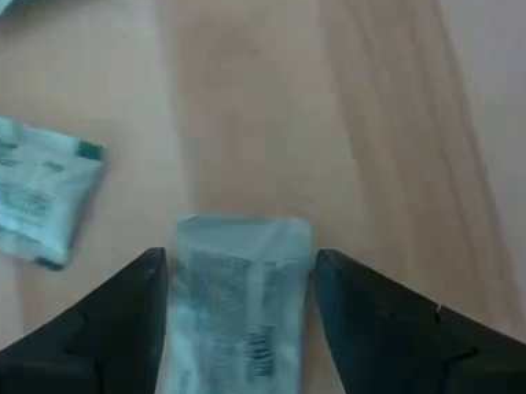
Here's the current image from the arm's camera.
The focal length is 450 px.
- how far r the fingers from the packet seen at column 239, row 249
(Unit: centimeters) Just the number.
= 0.5
